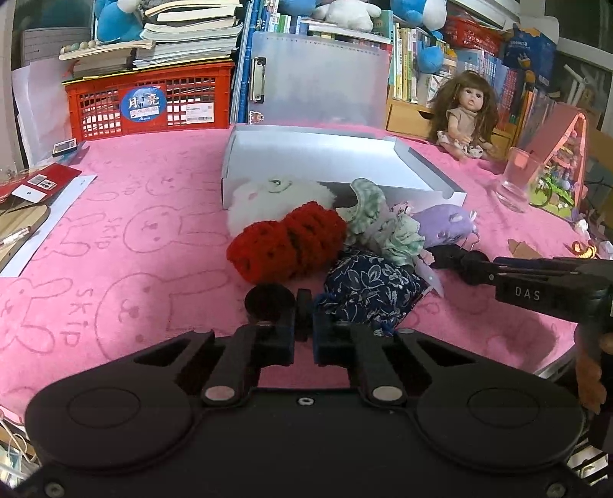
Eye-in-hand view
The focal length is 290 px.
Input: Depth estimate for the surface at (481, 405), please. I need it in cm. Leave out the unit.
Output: 5
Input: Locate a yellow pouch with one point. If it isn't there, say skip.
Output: skip
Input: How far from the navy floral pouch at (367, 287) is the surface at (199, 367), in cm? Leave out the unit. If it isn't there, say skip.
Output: 13
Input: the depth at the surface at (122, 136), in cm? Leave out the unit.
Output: 50
